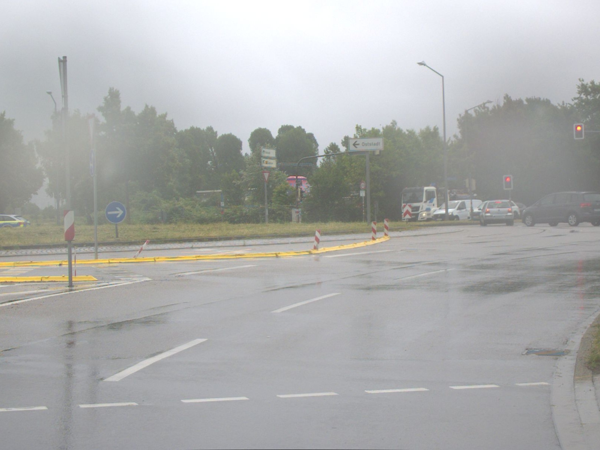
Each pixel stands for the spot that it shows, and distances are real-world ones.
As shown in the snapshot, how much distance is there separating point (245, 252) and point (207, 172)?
15.8ft

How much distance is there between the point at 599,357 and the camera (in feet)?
37.5

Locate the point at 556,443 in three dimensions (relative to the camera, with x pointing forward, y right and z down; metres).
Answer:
(8.08, 1.61, 1.36)

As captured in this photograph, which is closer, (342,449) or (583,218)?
(342,449)

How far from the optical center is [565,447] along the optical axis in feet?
26.2

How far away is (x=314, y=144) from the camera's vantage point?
150 ft

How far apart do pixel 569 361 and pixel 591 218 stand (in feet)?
162

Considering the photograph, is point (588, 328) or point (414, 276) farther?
point (414, 276)

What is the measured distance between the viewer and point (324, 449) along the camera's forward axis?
774cm

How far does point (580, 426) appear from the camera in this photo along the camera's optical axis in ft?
28.1

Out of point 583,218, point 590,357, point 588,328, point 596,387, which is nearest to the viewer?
point 596,387

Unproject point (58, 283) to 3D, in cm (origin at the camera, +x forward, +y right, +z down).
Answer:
(2149, -404, 97)

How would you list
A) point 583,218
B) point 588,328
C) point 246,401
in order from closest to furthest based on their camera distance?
point 246,401 < point 588,328 < point 583,218

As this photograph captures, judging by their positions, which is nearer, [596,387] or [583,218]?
[596,387]

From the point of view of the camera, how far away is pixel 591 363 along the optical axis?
1147 cm

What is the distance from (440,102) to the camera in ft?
148

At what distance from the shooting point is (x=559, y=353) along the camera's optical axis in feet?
41.1

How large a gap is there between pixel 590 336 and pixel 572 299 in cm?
385

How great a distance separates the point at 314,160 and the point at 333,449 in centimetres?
3824

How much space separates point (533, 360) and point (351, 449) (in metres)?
4.77

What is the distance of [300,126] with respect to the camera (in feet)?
150

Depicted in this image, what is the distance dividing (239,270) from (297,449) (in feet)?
54.5

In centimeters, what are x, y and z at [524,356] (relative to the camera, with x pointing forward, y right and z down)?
(1240, 217, 126)
